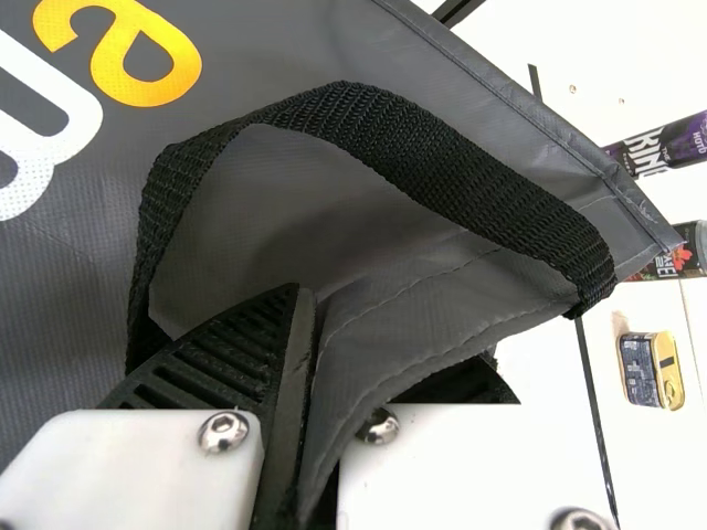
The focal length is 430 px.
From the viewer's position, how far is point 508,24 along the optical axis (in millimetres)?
464

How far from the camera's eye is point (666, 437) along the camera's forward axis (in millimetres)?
594

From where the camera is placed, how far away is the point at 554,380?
0.49m

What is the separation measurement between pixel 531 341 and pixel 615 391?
0.17 metres

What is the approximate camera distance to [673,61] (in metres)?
0.61

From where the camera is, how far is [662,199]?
2.291 feet

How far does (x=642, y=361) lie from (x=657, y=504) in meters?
0.19

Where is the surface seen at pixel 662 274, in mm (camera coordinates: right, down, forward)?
(361, 19, 498)

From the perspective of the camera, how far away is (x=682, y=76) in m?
0.66

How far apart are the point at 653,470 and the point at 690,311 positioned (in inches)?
10.67

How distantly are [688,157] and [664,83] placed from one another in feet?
0.89

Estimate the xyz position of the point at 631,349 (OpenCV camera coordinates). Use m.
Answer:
(0.360, 0.118, 0.553)

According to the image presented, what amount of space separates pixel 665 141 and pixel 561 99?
0.458 feet

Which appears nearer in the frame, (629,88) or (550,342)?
(550,342)

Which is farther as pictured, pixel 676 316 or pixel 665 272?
pixel 676 316

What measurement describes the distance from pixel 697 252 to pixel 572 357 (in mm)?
174

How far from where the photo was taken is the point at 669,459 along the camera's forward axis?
58.9 centimetres

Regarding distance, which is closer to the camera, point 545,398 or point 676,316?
point 545,398

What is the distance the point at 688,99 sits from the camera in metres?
0.67

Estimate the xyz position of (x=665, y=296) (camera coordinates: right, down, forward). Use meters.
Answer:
(0.480, 0.059, 0.656)

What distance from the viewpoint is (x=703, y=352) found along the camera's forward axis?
2.235 feet
